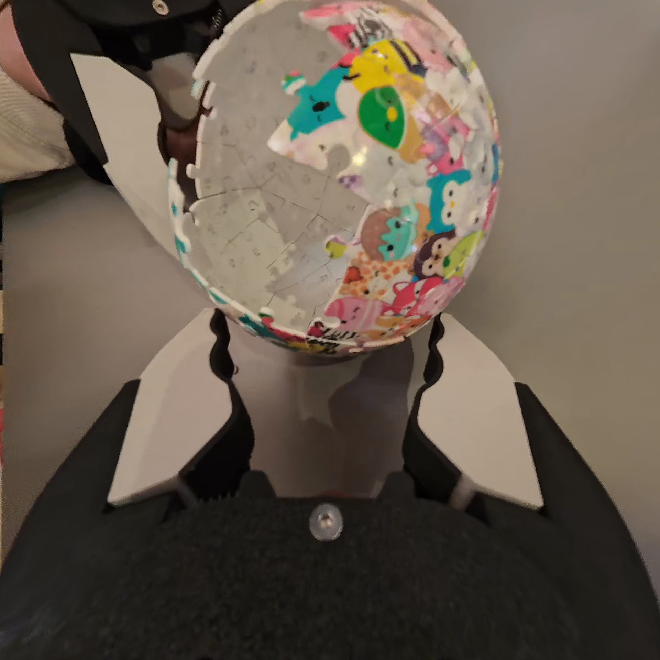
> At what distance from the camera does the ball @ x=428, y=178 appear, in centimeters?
The depth is 7.0 cm.
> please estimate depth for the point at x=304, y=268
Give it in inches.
I'd say 3.1 in.
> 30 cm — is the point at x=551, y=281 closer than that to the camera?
Yes
